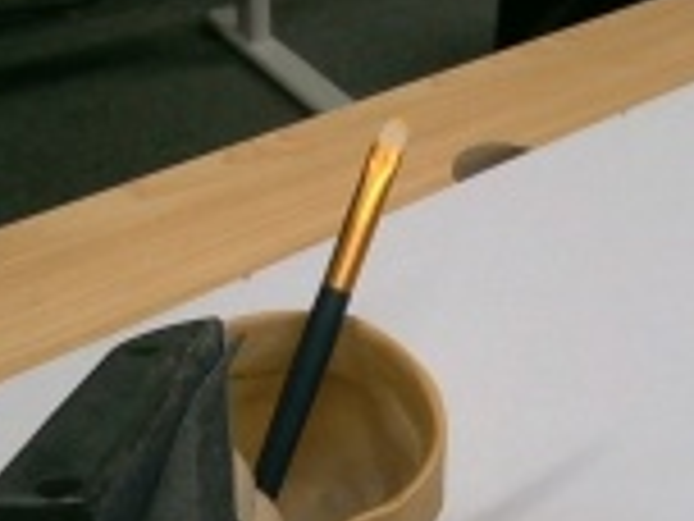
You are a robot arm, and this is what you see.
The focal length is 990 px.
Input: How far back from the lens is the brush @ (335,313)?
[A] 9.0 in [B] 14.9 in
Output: [A]
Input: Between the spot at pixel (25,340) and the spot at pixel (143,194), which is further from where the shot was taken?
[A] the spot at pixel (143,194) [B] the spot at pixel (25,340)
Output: [A]
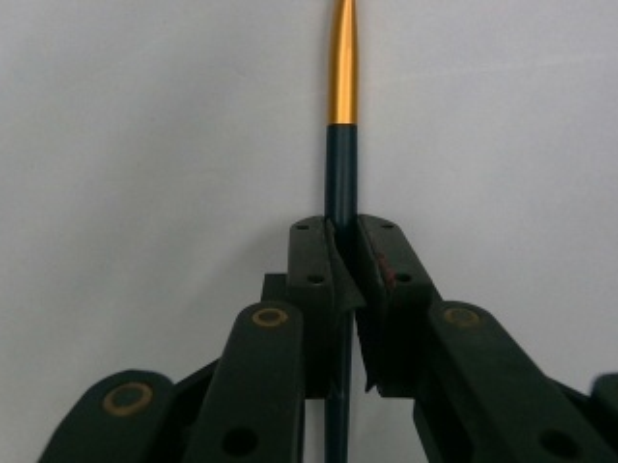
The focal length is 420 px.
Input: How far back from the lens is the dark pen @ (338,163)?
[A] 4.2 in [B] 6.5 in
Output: [A]
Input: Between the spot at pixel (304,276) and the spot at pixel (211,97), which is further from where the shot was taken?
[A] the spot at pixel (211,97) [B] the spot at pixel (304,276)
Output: [A]
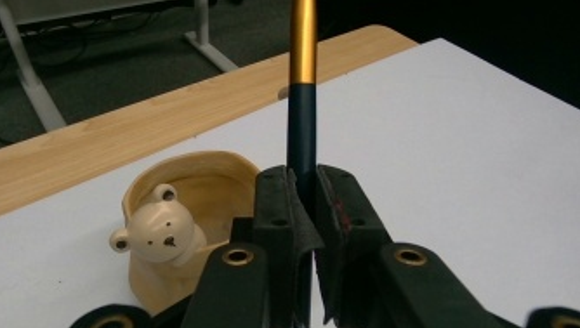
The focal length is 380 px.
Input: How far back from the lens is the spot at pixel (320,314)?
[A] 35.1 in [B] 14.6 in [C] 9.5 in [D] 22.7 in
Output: [C]
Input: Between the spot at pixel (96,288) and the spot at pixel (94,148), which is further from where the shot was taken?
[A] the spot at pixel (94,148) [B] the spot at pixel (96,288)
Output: [A]
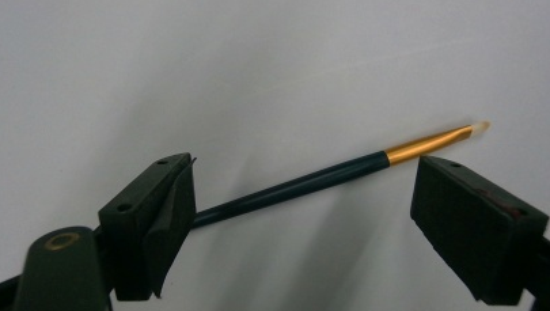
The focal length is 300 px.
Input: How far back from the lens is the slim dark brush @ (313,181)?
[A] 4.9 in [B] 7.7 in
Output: [A]
